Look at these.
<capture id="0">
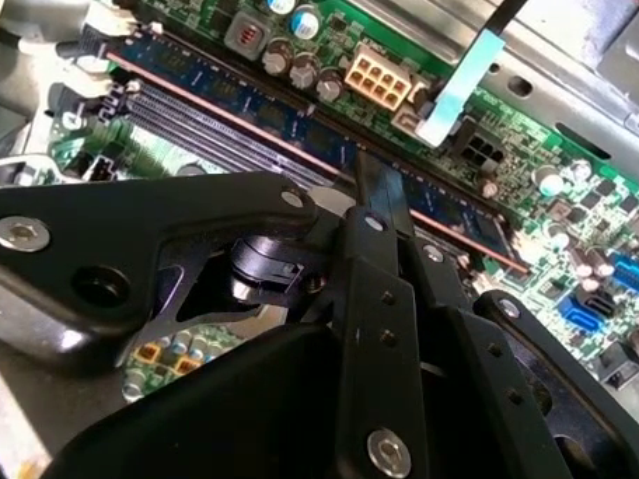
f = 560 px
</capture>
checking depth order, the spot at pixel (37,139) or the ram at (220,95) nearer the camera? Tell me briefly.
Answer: I'd say the ram at (220,95).
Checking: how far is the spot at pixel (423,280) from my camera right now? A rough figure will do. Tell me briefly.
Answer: It's roughly 0.12m from the lens.
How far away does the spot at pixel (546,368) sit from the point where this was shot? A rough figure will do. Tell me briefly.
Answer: I'd estimate 0.10m.
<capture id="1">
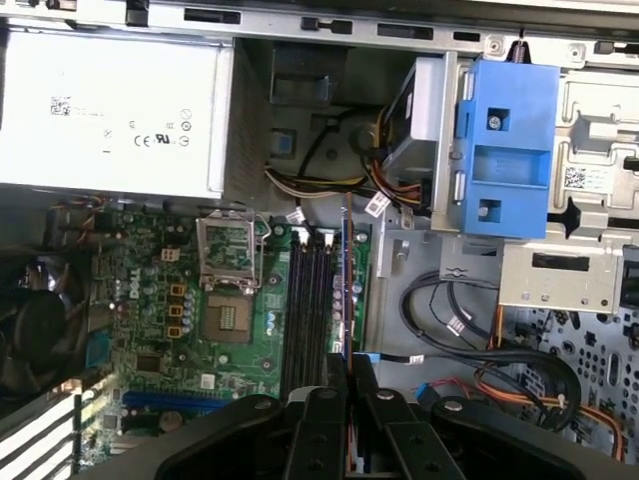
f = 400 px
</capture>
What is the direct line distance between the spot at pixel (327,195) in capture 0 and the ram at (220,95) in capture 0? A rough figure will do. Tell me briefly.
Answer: Best guess: 0.04m.
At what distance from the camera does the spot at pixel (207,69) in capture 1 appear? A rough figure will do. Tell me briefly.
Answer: 0.20m.
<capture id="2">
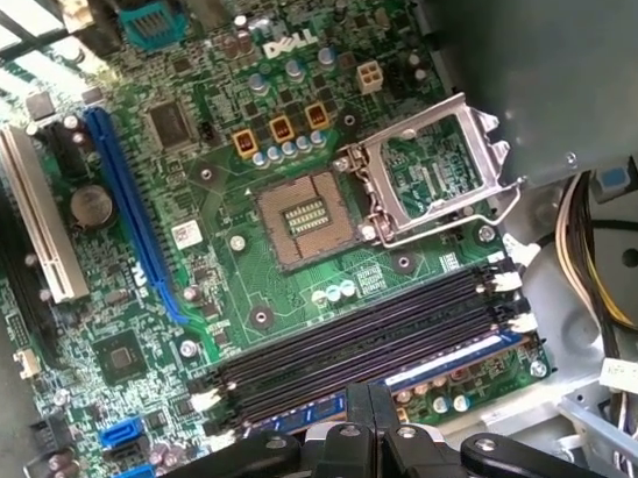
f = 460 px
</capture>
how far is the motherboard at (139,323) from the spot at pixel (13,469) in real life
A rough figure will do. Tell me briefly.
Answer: Around 0.08m.
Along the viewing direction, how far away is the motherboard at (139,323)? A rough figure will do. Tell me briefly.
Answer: I'd say 0.23m.
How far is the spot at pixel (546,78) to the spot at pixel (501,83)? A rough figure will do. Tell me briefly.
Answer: roughly 0.03m
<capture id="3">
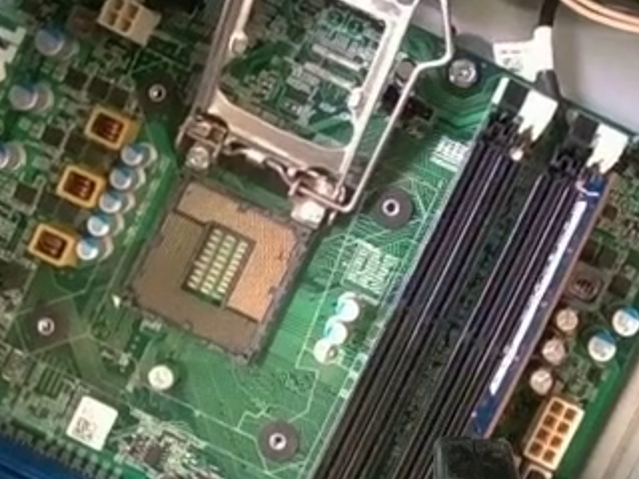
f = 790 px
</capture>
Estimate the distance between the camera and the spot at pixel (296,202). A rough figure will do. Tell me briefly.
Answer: Estimated at 0.23m.
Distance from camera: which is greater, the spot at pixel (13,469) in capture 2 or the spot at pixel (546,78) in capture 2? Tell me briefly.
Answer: I'd go with the spot at pixel (13,469) in capture 2.
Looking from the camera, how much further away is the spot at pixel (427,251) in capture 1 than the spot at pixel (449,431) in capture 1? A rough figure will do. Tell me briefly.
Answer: 0.25m farther.
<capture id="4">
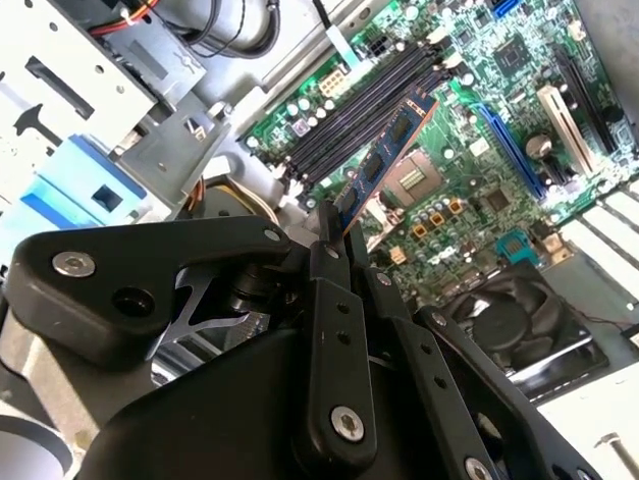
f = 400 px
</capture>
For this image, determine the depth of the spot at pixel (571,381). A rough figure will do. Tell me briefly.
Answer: 0.26m from the camera.
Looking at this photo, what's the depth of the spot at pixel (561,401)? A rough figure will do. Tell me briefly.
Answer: The camera is 0.25m from the spot at pixel (561,401).
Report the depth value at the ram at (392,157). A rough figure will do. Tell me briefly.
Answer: About 0.13m.
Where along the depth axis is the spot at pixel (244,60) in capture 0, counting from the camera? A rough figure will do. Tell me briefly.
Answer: Estimated at 0.17m.
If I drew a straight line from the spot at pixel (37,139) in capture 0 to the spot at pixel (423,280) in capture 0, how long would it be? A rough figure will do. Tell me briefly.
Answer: Around 0.16m.
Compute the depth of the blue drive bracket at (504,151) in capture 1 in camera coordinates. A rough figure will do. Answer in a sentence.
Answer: The camera is 0.19m from the blue drive bracket at (504,151) in capture 1.
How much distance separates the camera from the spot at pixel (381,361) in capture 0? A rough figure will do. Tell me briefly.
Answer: 0.08m from the camera.
